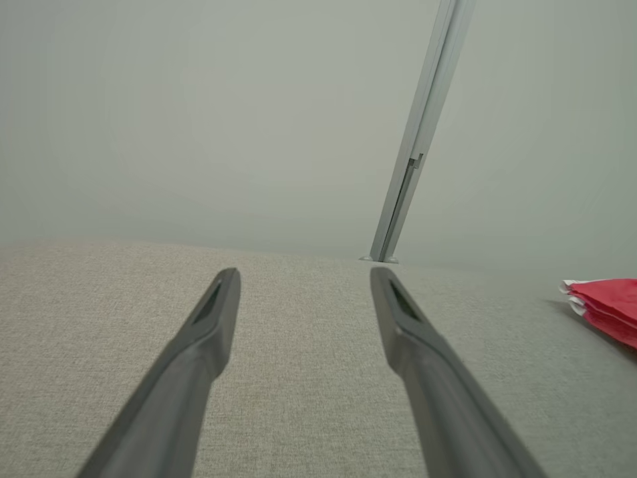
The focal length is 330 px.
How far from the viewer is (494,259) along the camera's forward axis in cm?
91.0

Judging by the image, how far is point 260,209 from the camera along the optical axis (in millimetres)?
746

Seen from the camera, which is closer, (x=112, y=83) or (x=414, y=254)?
(x=112, y=83)

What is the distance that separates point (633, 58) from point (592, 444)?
0.873m

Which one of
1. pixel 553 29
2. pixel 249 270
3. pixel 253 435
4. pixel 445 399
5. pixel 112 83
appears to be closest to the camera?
pixel 445 399

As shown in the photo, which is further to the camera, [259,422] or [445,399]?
[259,422]

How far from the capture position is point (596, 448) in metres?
0.243

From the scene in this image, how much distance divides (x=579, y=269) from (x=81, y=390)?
1.173m

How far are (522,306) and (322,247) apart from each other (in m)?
0.461

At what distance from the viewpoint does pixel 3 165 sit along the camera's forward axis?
605mm

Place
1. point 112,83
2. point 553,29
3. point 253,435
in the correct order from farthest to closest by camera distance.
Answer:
point 553,29, point 112,83, point 253,435

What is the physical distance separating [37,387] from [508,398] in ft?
1.196

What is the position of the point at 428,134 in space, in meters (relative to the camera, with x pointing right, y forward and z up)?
(0.242, 0.740, 0.232)

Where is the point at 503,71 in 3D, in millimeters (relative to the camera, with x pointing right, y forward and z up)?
(390, 704, 354)

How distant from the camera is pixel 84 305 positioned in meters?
0.295

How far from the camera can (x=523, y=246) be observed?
90.1cm

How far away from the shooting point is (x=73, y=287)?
319 millimetres

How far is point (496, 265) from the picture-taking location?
91.5 centimetres

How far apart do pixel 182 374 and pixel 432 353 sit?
0.054 m

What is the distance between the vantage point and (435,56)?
669mm

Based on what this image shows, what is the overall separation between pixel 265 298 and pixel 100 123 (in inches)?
20.46

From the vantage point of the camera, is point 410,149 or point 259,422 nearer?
point 259,422

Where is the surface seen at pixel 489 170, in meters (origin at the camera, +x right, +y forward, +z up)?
(0.410, 0.800, 0.165)
